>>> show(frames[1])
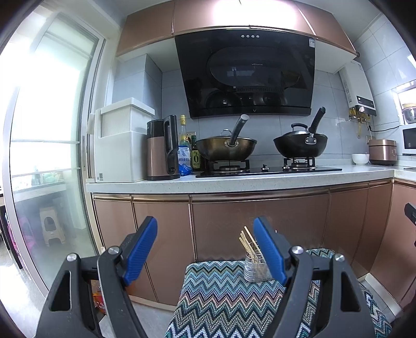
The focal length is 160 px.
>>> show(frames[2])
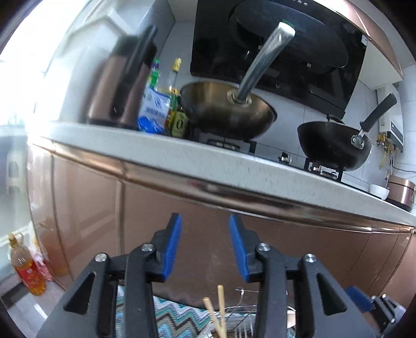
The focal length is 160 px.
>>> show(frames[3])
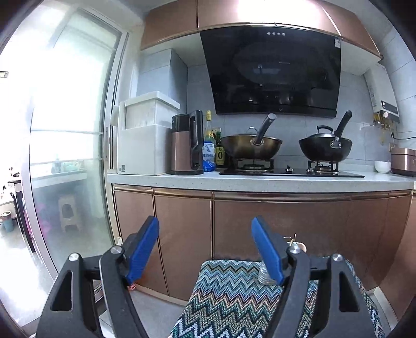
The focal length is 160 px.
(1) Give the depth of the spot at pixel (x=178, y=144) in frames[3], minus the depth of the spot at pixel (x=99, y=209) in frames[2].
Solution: 38.3cm
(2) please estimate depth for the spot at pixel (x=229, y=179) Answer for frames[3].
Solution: 54.6cm
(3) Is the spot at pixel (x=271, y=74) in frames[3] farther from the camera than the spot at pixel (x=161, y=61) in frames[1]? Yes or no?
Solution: no
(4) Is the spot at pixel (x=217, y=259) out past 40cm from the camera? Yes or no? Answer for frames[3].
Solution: yes
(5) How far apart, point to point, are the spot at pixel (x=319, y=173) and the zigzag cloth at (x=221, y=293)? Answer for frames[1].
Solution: 58.1cm
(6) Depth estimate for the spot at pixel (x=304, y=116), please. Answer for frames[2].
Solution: 71.1cm
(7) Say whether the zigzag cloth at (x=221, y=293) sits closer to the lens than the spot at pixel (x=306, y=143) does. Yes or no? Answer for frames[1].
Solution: yes
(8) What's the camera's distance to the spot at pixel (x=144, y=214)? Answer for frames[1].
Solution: 61.5cm
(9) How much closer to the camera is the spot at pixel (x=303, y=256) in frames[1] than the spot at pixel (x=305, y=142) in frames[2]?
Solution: 40.2cm
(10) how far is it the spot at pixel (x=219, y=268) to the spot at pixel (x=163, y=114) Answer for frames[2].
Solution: 47.2cm
